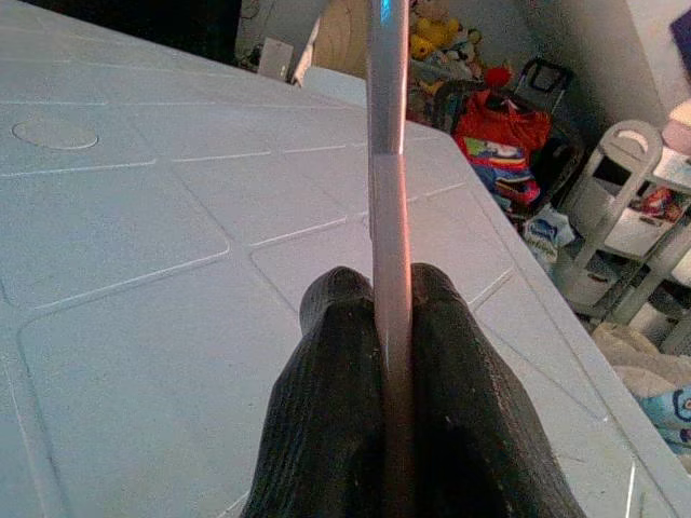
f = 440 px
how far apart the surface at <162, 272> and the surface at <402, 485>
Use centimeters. Looks like 16.4 centimeters.
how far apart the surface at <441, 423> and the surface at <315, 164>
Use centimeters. Looks like 33.2 centimeters.
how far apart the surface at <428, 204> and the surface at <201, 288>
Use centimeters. Looks like 24.2 centimeters.
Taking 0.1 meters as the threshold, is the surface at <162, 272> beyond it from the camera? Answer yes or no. Yes.
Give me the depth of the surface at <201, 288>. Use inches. The depth is 7.8 inches.
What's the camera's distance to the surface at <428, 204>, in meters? Roughly 0.389 meters.
